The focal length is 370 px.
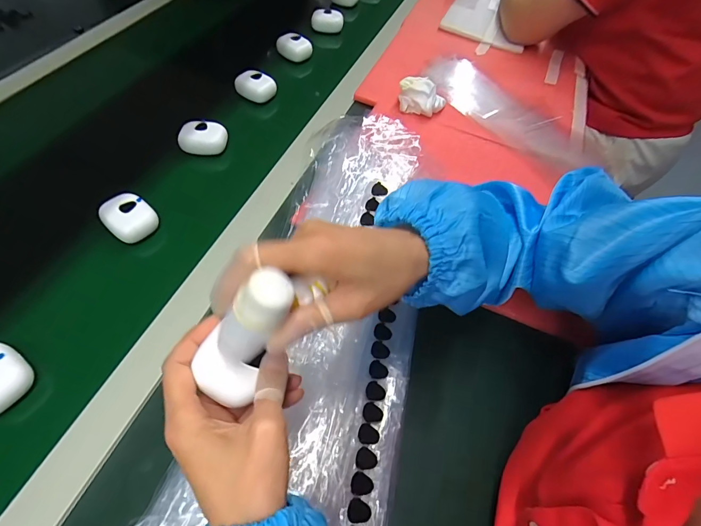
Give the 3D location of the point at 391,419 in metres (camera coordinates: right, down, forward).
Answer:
(0.036, 0.134, 0.318)

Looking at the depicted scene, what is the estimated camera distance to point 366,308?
21.3 centimetres

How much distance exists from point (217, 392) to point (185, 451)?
0.112 ft

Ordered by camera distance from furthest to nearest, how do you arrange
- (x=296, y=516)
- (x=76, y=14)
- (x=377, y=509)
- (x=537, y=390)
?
(x=76, y=14) > (x=537, y=390) > (x=377, y=509) > (x=296, y=516)

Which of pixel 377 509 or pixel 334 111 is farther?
pixel 334 111

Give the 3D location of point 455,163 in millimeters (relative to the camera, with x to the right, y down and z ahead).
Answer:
(140, -133, 492)

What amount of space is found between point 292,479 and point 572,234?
281 millimetres

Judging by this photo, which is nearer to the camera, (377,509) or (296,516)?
(296,516)

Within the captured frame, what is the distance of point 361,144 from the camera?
41.6cm

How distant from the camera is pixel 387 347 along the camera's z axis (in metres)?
0.35

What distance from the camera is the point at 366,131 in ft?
1.38

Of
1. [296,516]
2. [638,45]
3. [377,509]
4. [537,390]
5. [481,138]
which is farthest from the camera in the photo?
[638,45]

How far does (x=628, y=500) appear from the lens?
7.08 inches

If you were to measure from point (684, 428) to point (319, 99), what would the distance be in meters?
0.58

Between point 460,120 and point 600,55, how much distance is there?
0.32 metres

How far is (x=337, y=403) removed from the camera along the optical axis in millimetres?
315

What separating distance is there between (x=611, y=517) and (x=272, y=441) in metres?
0.17

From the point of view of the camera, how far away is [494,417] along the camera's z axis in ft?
1.09

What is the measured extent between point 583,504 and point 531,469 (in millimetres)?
62

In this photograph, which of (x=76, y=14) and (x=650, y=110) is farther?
(x=76, y=14)

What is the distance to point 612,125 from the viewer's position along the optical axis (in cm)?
68.7

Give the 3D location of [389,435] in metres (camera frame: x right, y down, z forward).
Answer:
(0.033, 0.145, 0.311)

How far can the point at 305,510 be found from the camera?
0.649 ft
